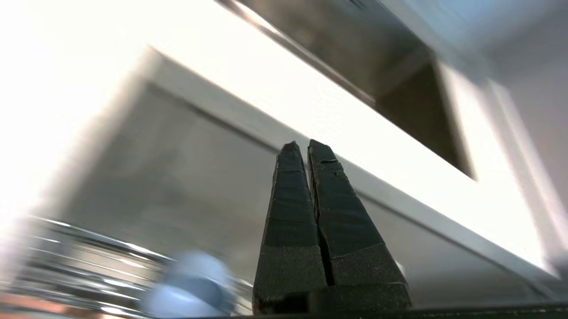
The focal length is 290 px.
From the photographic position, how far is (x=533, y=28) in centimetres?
66.4

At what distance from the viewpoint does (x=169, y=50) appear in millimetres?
257

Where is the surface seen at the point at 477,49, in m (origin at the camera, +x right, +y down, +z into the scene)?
(0.535, -0.312, 0.778)

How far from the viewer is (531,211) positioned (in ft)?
1.694

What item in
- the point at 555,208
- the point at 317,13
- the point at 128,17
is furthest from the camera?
the point at 317,13

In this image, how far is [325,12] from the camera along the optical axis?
731mm

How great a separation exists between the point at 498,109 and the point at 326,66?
1.431ft

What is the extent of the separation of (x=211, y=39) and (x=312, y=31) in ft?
1.807

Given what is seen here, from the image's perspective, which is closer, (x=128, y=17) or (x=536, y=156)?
(x=128, y=17)

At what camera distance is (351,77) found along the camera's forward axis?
0.862 metres

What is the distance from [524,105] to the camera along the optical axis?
0.608 metres

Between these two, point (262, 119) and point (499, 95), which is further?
point (499, 95)

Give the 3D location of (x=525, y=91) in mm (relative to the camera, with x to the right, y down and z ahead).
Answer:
(532, -159, 619)

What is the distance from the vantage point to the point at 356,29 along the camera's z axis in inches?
29.62

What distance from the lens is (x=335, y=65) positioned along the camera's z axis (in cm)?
84.2

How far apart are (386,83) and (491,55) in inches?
10.37

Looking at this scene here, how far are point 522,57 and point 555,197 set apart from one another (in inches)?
13.99
